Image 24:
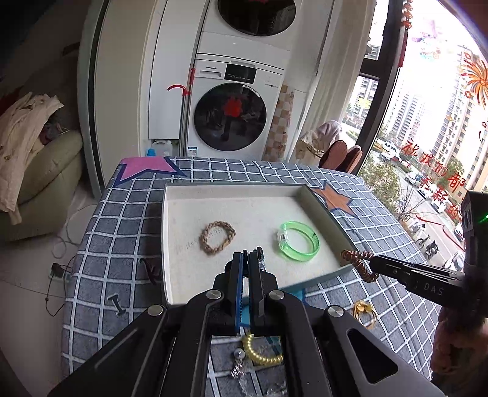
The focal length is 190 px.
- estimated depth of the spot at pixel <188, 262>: 234 mm.
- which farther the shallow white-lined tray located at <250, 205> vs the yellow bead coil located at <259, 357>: The shallow white-lined tray.
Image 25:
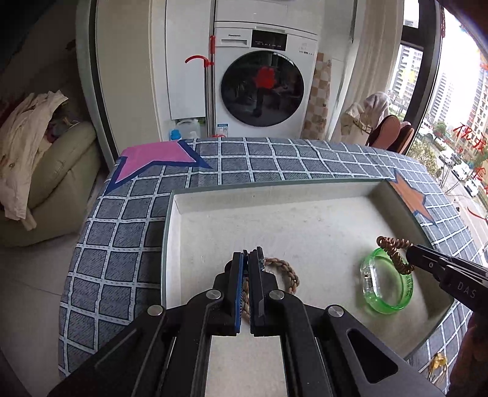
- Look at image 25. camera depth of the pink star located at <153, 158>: 270 mm.
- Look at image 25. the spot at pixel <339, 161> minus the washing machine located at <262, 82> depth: -586 mm.
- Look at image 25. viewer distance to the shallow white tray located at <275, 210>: 208 mm.
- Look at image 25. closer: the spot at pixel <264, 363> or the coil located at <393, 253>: The spot at pixel <264, 363>.
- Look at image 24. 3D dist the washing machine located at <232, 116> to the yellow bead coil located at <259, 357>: 1249 mm.
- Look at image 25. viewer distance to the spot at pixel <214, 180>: 243 mm.
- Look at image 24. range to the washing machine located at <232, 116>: 1134 mm.
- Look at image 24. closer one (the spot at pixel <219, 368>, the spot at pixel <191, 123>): The spot at pixel <219, 368>.
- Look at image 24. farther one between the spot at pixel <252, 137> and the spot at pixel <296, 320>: The spot at pixel <252, 137>.
